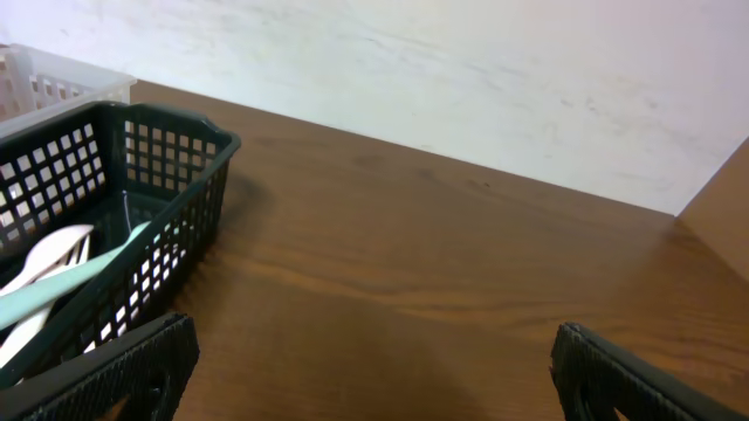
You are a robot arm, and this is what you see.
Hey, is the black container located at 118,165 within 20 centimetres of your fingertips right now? no
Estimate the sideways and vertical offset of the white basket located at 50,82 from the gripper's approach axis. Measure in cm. Shift 30.7 centimetres left and 3.2 centimetres up.
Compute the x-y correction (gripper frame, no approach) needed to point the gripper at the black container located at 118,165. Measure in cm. It's 22.7 centimetres left and 3.3 centimetres down.
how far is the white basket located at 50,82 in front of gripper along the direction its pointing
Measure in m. That'd be 0.302 metres.
